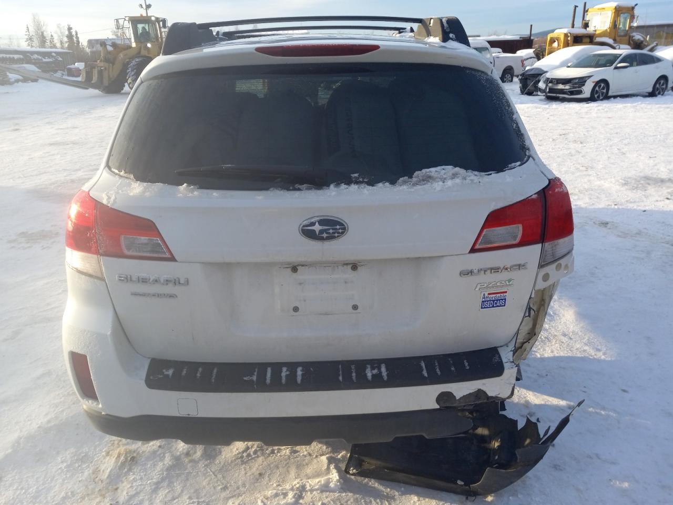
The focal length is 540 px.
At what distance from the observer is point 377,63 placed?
221cm

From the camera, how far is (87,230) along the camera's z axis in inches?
82.4

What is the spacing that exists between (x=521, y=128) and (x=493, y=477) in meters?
1.52

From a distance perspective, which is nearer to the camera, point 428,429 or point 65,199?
point 428,429

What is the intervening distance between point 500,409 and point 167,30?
102 inches

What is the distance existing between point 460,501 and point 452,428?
50cm

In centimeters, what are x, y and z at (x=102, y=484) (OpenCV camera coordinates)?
(-109, 107, 252)

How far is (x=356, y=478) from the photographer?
2.54 meters

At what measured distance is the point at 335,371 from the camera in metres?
2.07

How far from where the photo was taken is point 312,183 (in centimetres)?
202

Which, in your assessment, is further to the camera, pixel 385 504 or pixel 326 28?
pixel 326 28

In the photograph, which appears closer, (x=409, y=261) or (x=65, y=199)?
(x=409, y=261)

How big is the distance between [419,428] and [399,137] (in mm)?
1152

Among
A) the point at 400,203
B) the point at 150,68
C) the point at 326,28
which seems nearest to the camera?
the point at 400,203

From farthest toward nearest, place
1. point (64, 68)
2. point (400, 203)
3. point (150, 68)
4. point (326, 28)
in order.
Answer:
point (64, 68) > point (326, 28) > point (150, 68) > point (400, 203)

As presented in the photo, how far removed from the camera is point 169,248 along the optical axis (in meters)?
1.96

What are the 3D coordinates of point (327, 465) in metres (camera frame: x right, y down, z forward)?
(-0.04, 1.03, 2.63)

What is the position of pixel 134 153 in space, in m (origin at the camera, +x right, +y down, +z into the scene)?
(-0.81, -0.40, 2.18)

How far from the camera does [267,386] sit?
202 cm

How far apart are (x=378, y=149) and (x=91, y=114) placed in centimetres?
1853

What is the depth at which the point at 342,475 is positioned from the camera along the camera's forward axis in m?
2.55

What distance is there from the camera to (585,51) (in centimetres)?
2136

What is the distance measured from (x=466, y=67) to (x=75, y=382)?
2.07 m
